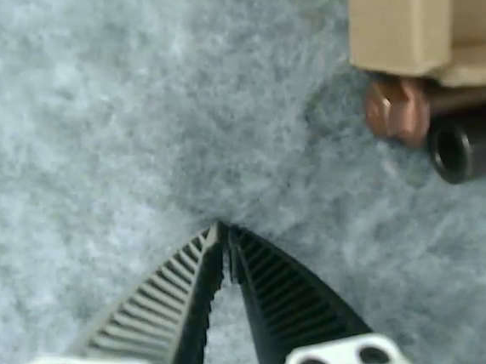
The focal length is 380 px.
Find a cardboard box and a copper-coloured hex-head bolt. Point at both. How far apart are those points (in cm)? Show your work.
Cardboard box: pixel (460, 35), depth ≈ 9.1 cm
Copper-coloured hex-head bolt: pixel (397, 104), depth ≈ 8.5 cm
Difference in the image plane ≈ 2.4 cm
Depth difference = 9.1 - 8.5 = 0.6 cm
Total distance = √(difference in the image plane² + depth difference²) = √(2.4² + 0.6²) = 2.5 cm
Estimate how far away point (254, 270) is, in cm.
10.0
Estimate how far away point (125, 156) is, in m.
0.100
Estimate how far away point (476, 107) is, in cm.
8.9
